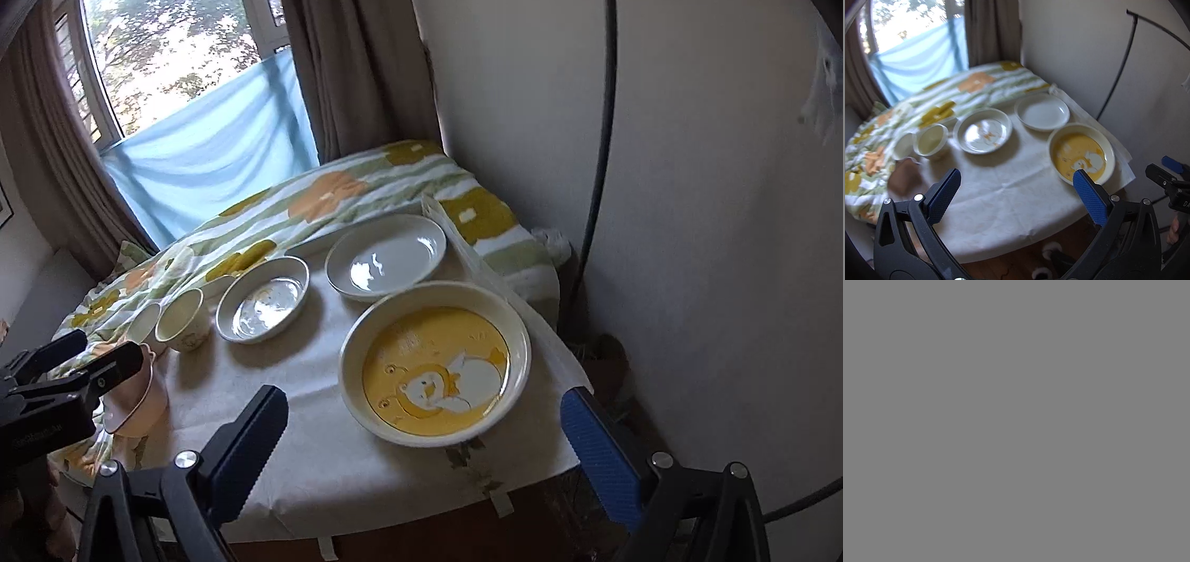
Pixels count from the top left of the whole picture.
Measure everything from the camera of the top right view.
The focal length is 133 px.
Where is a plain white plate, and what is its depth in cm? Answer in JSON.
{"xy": [1042, 112], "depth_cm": 47.3}
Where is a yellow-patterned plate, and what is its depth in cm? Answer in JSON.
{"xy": [1081, 154], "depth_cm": 34.4}
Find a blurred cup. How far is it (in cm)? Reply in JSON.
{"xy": [931, 139], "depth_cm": 36.2}
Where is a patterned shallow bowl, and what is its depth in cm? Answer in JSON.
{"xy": [983, 130], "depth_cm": 41.9}
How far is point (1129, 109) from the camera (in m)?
0.51
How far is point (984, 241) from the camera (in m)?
0.21
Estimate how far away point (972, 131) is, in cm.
41.5
